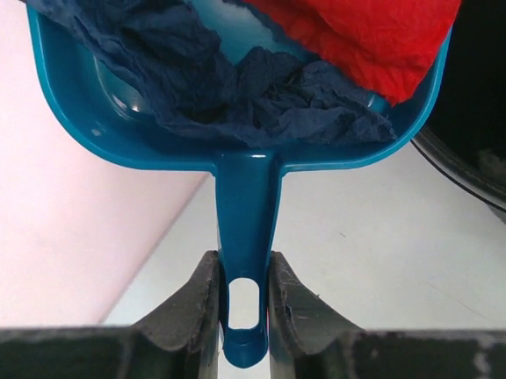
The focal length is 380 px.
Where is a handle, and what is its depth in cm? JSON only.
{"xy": [248, 175], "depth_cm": 11.8}
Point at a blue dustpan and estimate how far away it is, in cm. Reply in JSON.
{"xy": [100, 109], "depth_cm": 11.8}
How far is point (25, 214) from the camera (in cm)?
45.6
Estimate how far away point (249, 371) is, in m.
0.492
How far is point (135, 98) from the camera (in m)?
0.122
